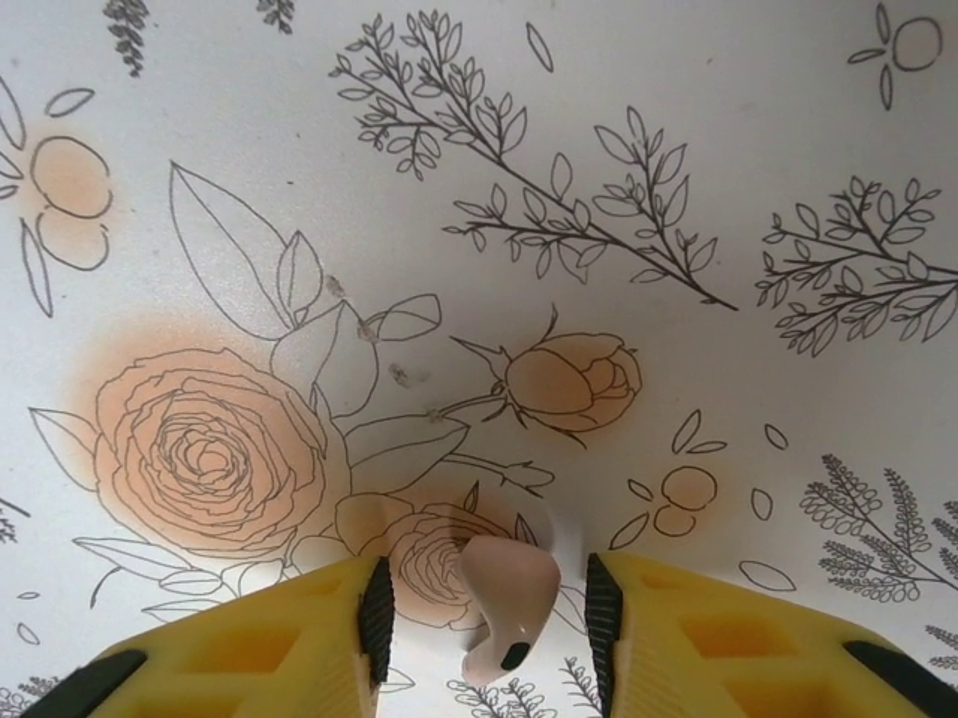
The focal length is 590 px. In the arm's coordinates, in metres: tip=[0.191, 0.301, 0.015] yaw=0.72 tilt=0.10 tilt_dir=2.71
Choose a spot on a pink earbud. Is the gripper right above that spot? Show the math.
Pink earbud: pixel (509, 591)
Going straight down, the gripper lands at: (490, 581)
Offset right in the image ≈ 0.003 m
Offset up in the image ≈ 0.003 m
Image right, in the arm's axes = (cos(yaw), sin(yaw)) = (cos(0.72), sin(0.72)) = (0.752, 0.659)
Image up, in the arm's axes = (-sin(yaw), cos(yaw)) = (-0.659, 0.752)
Move = offset right · image right + offset up · image up = 0.003 · (0.752, 0.659) + 0.003 · (-0.659, 0.752) = (0.000, 0.004) m
New position = tip + move = (0.191, 0.301) + (0.000, 0.004) = (0.191, 0.305) m
Distance to move = √(0.000² + 0.004²) = 0.004 m
Lined up (within 0.02 m)? 0.004 < 0.02, so yes
